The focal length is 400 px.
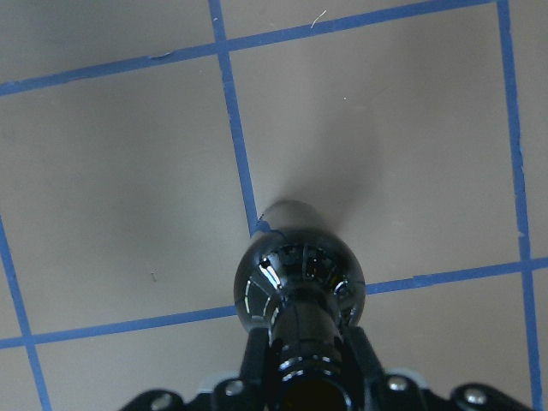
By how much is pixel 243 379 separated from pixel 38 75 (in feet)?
1.173

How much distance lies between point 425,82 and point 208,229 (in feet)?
0.768

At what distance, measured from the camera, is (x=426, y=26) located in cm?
33.7

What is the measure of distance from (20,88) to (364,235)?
1.117ft

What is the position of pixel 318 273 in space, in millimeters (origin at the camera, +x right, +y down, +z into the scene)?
(20, 35, 196)

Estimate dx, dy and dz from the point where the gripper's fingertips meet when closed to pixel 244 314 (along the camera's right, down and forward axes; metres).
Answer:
(-0.029, -0.002, 0.045)

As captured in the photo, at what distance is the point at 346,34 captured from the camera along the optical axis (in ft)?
1.117

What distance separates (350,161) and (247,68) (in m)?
0.123

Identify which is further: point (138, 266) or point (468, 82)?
point (138, 266)

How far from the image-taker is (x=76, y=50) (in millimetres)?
351

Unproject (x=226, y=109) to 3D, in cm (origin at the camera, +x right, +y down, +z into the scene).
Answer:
(-4.7, -8.4, 35.3)

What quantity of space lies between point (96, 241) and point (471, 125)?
35.9 centimetres

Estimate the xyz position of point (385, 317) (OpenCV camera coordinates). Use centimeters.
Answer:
(10.1, 10.8, 37.3)

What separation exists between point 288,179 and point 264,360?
24.1 cm

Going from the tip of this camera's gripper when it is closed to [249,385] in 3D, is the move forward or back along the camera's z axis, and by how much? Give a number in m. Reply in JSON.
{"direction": "back", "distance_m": 0.048}

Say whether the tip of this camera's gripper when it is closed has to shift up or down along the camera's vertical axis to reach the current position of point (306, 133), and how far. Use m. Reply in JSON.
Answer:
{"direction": "up", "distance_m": 0.122}

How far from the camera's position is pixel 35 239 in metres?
0.376

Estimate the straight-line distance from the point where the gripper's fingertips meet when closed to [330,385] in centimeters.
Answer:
4.3

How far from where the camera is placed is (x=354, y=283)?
20.6 centimetres

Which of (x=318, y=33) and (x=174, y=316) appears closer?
(x=318, y=33)

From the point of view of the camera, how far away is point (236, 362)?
0.385 metres

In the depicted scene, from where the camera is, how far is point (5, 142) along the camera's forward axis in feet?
1.196

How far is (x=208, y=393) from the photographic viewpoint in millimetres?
109

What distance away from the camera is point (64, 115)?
359mm
